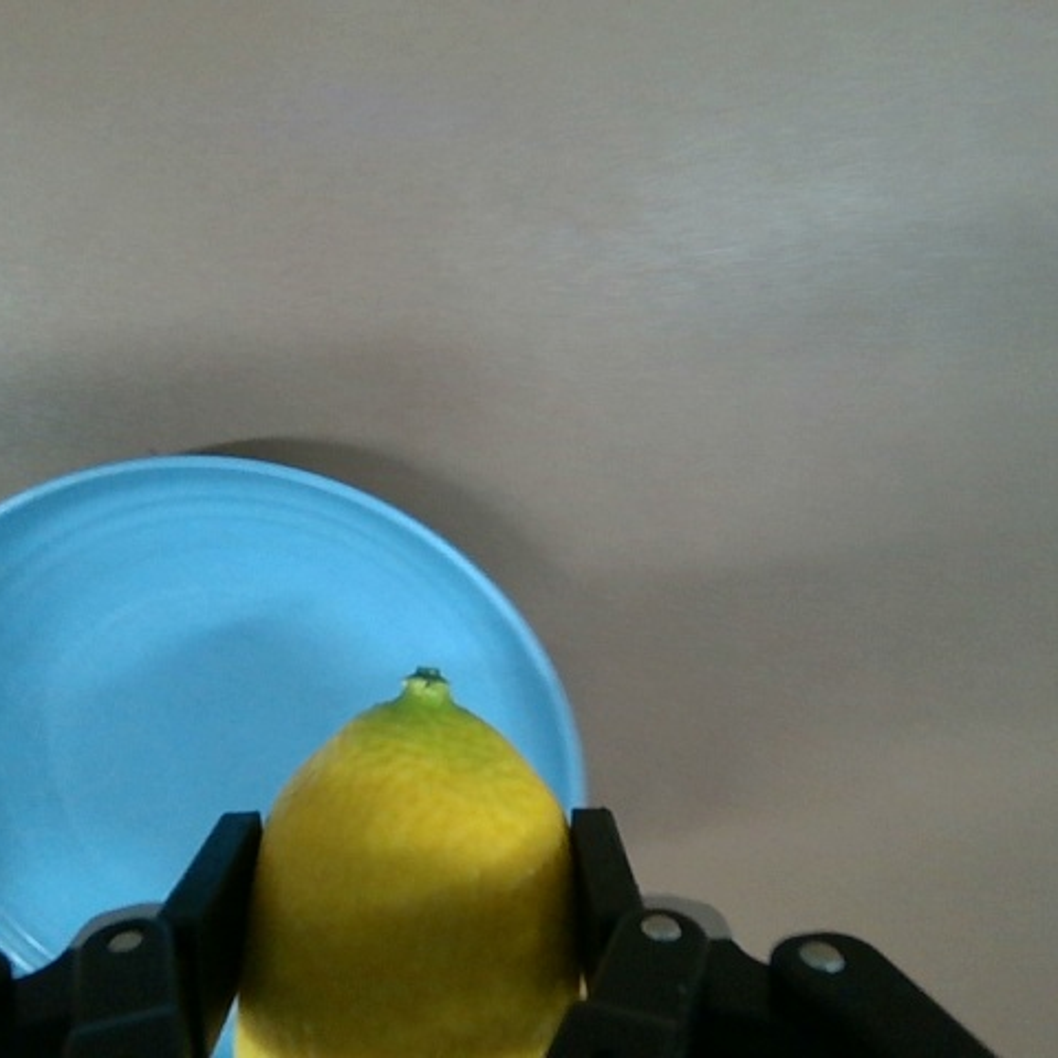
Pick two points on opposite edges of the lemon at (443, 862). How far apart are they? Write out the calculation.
Actual size ≈ 5.0 cm
Opposite edges: (258, 862), (569, 862)
Size in pixels = 569 - 258 = 311 px
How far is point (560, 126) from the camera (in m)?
0.22
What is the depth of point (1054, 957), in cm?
28.4
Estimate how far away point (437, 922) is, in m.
0.12
